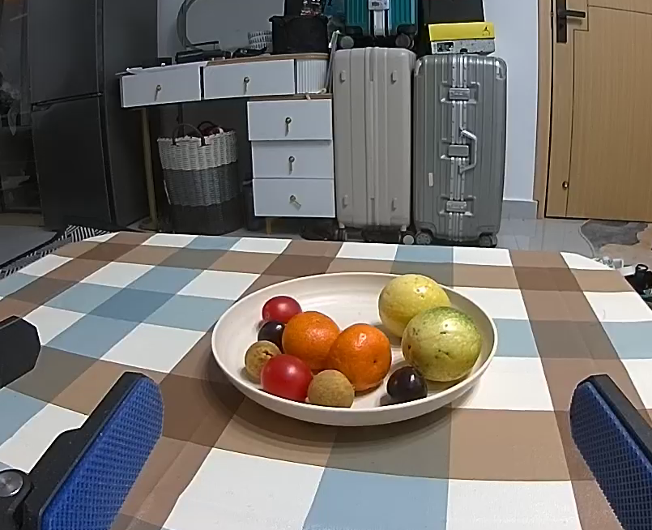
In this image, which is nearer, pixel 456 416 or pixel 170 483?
pixel 170 483

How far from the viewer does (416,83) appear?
1.708 meters

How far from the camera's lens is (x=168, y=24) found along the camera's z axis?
2.248 m

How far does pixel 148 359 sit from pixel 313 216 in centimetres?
165.3

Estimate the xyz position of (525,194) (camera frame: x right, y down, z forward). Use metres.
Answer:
(0.939, -0.331, 2.202)

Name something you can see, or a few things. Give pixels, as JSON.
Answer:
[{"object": "cream plate", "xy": [255, 386]}]

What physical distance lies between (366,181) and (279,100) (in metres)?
0.463

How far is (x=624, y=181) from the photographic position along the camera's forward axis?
6.763ft

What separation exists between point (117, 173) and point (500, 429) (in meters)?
2.195

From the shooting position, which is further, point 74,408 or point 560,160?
point 560,160

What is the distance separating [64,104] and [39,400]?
2.158m

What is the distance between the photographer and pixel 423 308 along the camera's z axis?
13.25 inches

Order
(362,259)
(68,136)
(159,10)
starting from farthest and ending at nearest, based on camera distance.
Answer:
(159,10), (68,136), (362,259)

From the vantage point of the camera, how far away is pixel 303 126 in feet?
6.067

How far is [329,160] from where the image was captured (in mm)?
1875

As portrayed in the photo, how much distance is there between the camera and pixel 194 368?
34.3cm

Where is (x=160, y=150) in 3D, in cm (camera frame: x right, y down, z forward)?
(-71.9, -48.5, 202.6)

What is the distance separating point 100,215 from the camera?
84.84 inches
